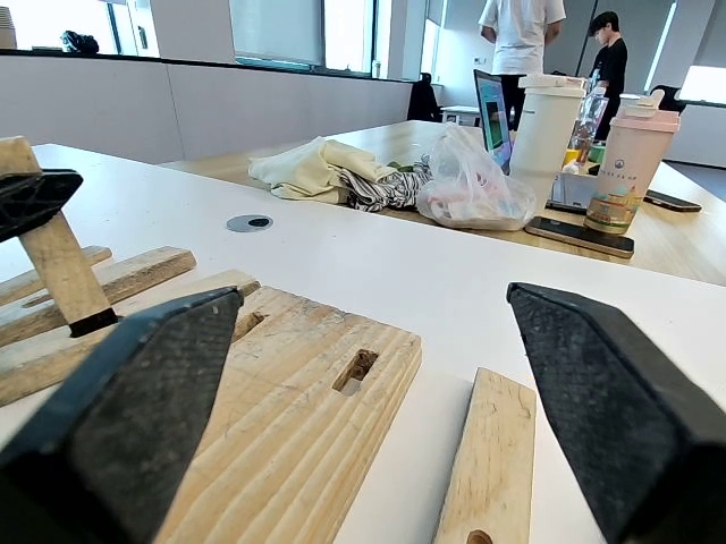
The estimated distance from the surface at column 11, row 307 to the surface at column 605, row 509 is 35.9 cm.
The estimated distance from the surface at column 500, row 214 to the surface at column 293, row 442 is 44.3 cm.
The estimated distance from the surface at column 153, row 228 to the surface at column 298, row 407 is 37.3 cm.
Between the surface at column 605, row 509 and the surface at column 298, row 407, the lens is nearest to the surface at column 605, row 509.
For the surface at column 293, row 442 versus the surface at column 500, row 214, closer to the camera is the surface at column 293, row 442.
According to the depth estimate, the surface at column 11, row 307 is 25.0 cm from the camera.
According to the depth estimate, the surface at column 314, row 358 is 20.2 cm from the camera.
